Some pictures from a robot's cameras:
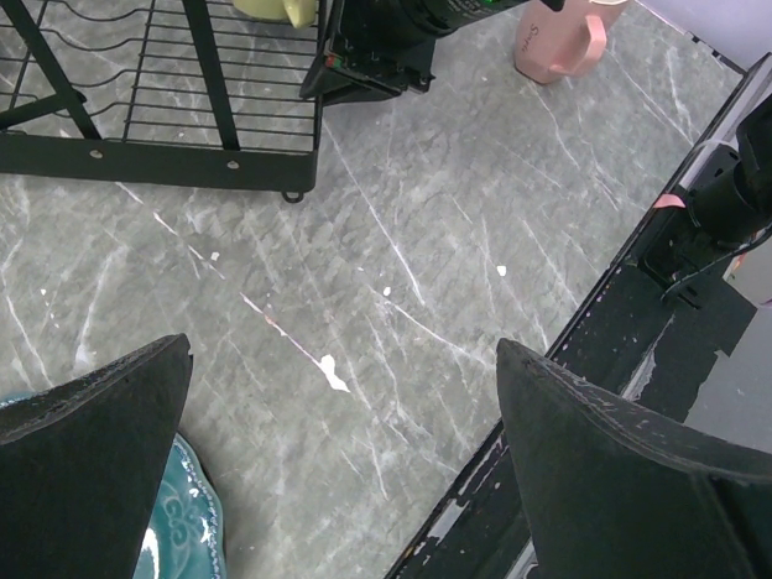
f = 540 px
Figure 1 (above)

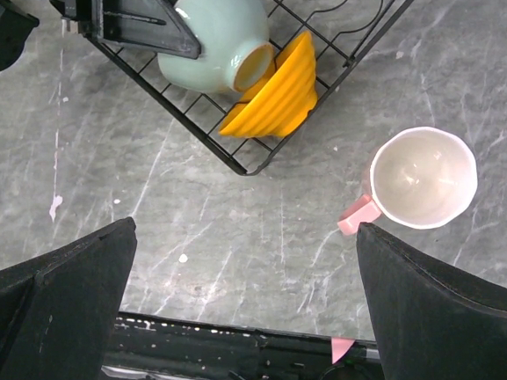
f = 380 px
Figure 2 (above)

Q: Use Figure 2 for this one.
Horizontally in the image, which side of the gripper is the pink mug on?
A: right
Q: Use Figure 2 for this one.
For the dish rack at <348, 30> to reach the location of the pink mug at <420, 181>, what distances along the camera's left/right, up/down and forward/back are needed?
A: right: 40 millimeters, down: 167 millimeters, back: 92 millimeters
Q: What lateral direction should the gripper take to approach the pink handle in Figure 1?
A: right
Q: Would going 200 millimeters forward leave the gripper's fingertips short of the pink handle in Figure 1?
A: yes
